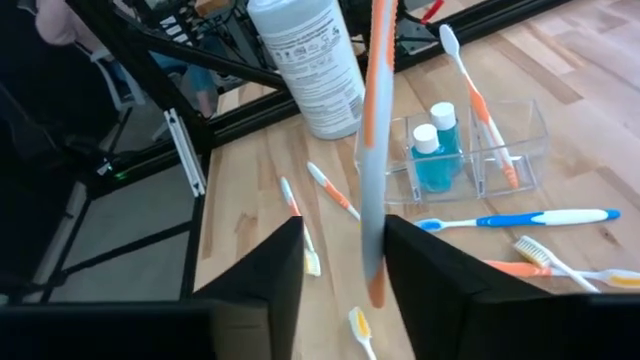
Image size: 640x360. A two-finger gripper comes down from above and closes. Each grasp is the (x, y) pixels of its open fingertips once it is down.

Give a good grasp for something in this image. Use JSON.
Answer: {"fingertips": [[399, 158], [467, 123]]}

